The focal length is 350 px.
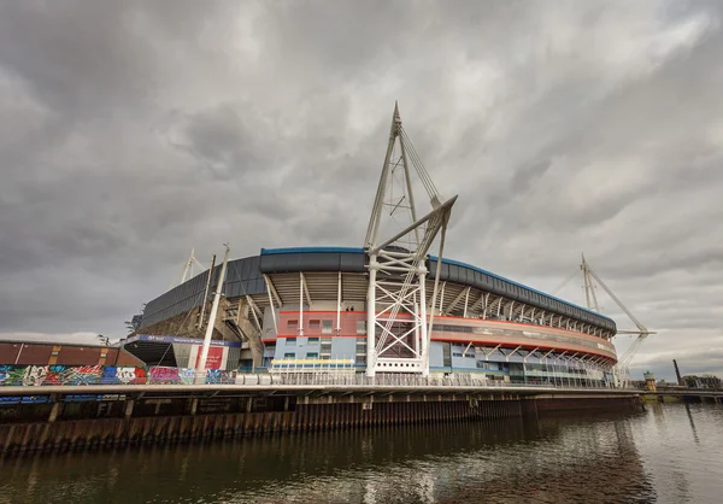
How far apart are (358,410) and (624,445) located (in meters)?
28.0

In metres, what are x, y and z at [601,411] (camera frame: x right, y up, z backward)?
(52.43, -34.82, -76.12)

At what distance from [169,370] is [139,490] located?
13922 mm

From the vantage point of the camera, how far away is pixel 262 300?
208ft

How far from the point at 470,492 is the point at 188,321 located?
2637 inches

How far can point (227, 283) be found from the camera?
2557 inches

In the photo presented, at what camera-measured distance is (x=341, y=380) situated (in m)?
39.4

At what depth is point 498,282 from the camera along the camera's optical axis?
7100 cm

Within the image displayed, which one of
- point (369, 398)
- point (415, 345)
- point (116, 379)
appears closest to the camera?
point (116, 379)

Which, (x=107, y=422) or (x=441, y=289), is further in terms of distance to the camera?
(x=441, y=289)

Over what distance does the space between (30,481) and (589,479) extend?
114 ft

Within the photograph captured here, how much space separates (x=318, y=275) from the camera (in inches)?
2286

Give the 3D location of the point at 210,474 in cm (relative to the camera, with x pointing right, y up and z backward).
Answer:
(-986, -1449, -2275)

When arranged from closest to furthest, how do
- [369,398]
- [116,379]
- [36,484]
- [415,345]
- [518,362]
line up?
[36,484]
[116,379]
[369,398]
[415,345]
[518,362]

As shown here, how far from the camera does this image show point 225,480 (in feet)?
70.6

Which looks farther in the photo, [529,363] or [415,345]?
[529,363]

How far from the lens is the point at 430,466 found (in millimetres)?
25781

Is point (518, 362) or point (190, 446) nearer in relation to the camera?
point (190, 446)

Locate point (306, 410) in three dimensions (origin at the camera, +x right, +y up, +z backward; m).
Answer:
(-6.30, -18.20, -40.09)

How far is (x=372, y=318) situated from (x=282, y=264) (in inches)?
664

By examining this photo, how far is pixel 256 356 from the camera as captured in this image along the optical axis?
61.2 meters

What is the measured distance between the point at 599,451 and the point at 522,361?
4097 centimetres

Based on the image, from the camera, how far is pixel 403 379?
4319 centimetres
